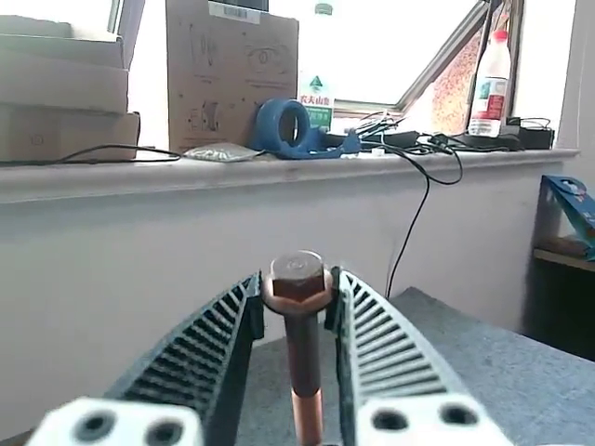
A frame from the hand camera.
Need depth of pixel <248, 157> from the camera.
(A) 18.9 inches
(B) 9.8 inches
(A)

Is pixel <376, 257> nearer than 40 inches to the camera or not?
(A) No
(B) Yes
(B)

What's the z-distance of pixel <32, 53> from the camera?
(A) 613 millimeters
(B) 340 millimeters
(B)

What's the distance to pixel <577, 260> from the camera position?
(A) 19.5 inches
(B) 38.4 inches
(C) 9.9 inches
(B)

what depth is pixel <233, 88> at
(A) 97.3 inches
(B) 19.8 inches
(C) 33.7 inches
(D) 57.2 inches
(B)

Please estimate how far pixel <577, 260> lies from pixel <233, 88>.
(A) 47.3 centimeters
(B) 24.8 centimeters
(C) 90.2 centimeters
(C)

